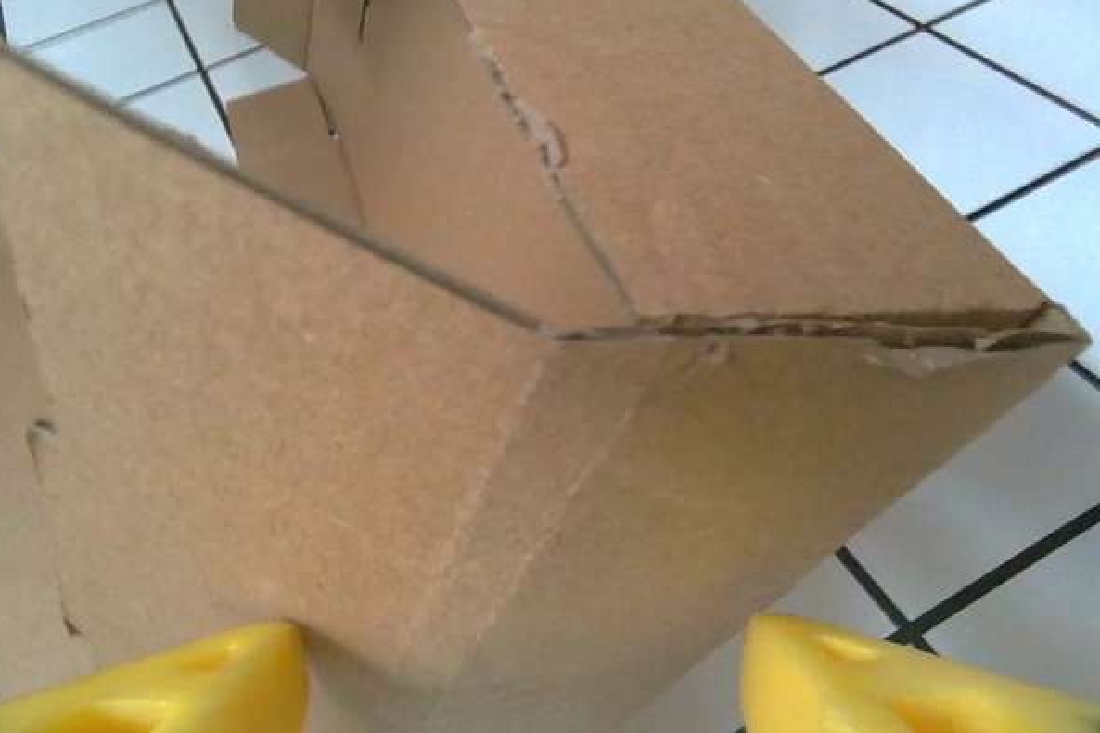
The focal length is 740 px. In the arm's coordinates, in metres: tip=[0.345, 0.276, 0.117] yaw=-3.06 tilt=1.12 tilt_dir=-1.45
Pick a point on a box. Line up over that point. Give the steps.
Box: at (384, 462)
Where the gripper would land: (522, 656)
Gap right in the picture ≈ -0.008 m
Gap up in the picture ≈ 0.007 m
Picture right, in the arm's axes = (cos(yaw), sin(yaw)) = (cos(-3.06), sin(-3.06)) = (-0.997, -0.082)
Picture up, in the arm's axes = (-sin(yaw), cos(yaw)) = (0.082, -0.997)
Move = gap right × picture right + gap up × picture up = -0.008 × (-0.997, -0.082) + 0.007 × (0.082, -0.997) = (0.009, -0.006) m
New position = tip + move = (0.345, 0.276) + (0.009, -0.006) = (0.354, 0.270) m
Length of the move = √(0.009² + (-0.006)²) = 0.011 m
Lined up before the move (within 0.02 m)? 0.011 < 0.02, so yes
